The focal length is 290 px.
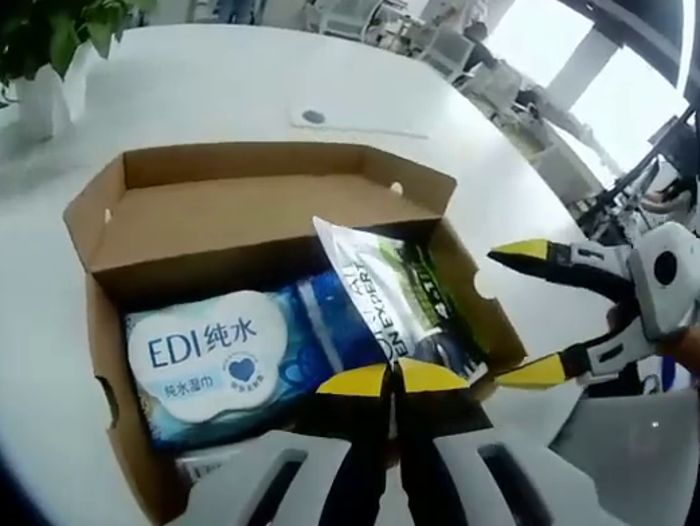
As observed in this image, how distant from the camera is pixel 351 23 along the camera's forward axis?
6.753 feet

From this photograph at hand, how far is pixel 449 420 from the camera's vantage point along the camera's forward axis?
2.50 inches

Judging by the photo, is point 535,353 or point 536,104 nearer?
point 535,353

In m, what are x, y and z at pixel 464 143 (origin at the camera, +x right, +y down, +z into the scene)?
(0.268, -0.284, 0.596)

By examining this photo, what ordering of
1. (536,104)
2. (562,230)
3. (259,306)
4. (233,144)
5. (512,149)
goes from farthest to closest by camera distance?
(536,104) → (512,149) → (562,230) → (233,144) → (259,306)

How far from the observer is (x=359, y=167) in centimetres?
35.8

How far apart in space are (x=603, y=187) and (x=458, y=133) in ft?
5.617

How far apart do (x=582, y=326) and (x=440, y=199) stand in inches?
16.19

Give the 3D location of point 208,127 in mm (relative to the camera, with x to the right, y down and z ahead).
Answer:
(-209, -186, 339)

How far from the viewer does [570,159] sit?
1573 mm

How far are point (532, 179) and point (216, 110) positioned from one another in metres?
0.783

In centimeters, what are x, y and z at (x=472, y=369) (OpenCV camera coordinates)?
(9.7, 8.9, 20.6)

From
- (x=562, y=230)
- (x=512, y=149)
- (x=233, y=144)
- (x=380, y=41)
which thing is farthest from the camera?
(x=380, y=41)

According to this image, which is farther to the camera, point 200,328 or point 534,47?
point 534,47

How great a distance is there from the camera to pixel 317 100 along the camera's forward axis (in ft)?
1.545

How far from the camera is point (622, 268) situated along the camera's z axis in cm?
14.3

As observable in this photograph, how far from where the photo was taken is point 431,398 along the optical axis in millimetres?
75

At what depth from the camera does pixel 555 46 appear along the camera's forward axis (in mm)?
2828

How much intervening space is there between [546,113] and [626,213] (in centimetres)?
417.1

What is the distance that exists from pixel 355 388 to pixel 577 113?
17.475 feet

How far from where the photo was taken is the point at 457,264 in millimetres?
245

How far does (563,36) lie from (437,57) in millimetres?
3102

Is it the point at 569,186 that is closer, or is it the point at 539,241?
the point at 539,241
